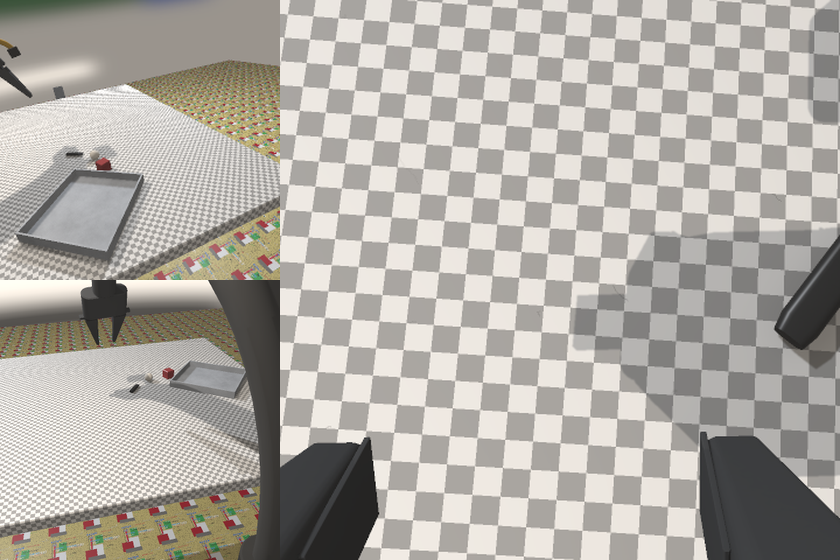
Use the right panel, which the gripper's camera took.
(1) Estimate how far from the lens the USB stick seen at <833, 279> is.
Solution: 28.8 cm
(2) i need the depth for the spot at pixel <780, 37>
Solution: 31.5 cm
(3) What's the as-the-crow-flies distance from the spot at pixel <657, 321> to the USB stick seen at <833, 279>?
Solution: 5.9 cm
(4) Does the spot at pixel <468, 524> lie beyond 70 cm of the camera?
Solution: No
